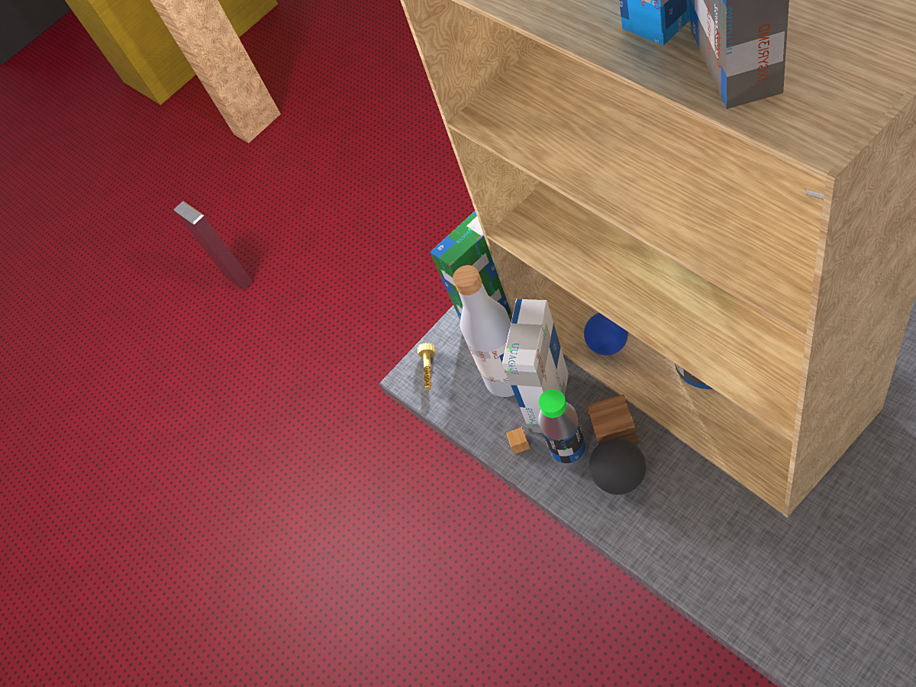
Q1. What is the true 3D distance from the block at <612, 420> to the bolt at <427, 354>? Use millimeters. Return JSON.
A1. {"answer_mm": 286}

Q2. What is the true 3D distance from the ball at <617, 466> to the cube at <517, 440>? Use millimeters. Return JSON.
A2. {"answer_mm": 146}

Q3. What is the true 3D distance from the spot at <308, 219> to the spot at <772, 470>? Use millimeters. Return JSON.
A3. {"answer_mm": 1866}

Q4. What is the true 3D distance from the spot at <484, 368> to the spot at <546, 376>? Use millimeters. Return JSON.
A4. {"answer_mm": 102}

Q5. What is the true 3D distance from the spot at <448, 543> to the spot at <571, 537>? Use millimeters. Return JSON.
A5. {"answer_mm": 273}

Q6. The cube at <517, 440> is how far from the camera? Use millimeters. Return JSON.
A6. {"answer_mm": 1131}

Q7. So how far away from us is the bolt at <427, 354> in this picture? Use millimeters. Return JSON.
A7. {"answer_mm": 1242}

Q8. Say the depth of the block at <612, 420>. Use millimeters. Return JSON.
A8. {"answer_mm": 1086}

